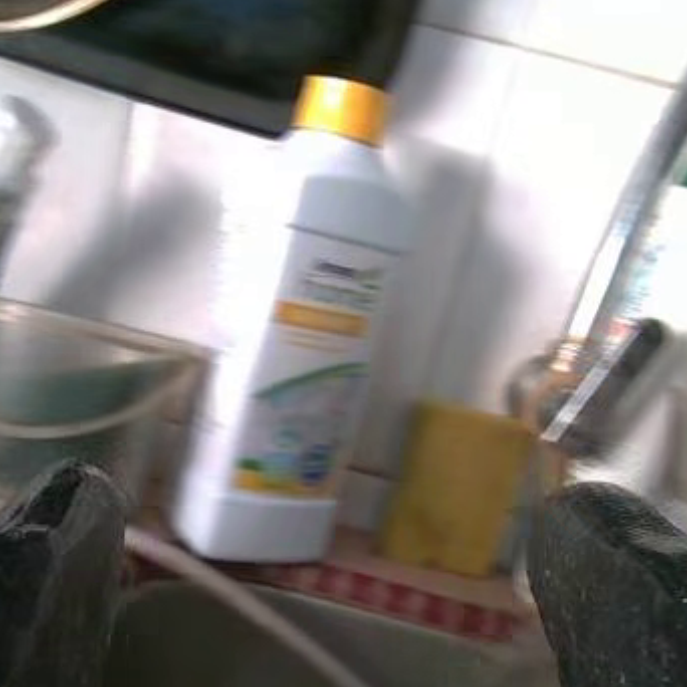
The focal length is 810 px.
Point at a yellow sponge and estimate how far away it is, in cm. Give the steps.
Location: (467, 454)
Opposite edges: (436, 564), (478, 411)
Apparent span = √((478 − 436)² + (564 − 411)²) = 159 px
Actual span ≈ 8.9 cm
Distance from the camera = focal length × actual span ÷ apparent span = 810 × 8.9 ÷ 159 = 45.3 cm
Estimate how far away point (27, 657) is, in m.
0.064
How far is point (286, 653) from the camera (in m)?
0.402
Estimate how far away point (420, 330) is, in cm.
45.8
